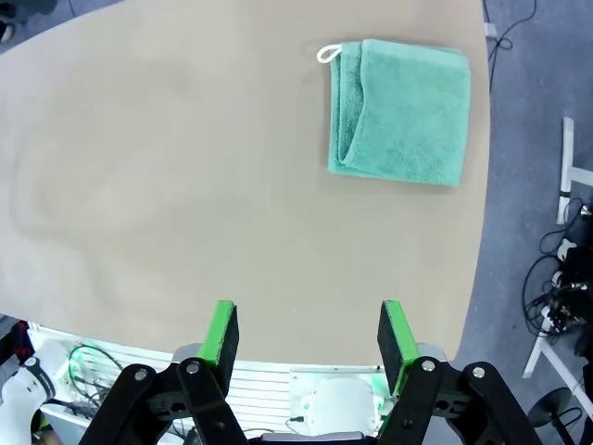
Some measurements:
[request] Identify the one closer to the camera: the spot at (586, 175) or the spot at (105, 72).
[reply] spot at (105, 72)
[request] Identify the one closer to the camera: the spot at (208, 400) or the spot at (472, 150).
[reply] spot at (208, 400)
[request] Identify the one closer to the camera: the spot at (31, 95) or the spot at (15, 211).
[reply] spot at (31, 95)
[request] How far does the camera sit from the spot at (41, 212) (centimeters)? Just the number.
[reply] 49.9
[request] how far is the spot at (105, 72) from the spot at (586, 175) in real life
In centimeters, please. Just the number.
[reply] 164.3
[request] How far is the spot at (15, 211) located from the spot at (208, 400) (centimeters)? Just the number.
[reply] 69.7
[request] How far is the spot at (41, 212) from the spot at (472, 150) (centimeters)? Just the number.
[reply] 73.0
